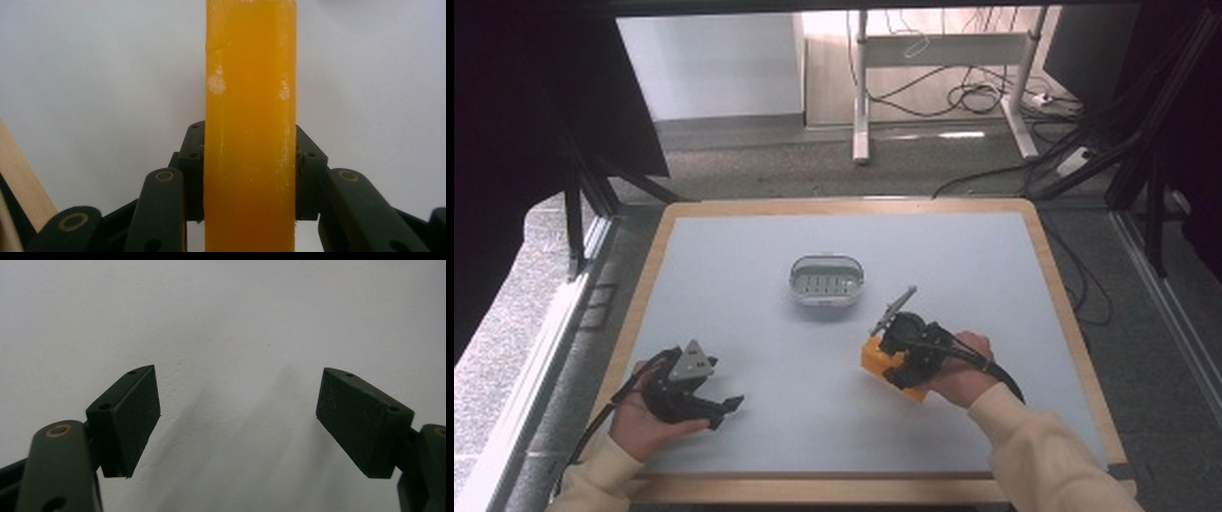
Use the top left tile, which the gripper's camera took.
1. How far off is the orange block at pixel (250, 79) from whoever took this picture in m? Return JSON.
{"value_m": 0.074}
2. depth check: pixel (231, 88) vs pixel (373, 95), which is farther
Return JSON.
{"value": "pixel (373, 95)"}
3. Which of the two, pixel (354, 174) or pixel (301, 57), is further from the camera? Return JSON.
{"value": "pixel (301, 57)"}
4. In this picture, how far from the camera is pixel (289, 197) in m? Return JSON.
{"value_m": 0.075}
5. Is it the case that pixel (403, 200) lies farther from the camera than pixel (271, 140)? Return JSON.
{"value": true}
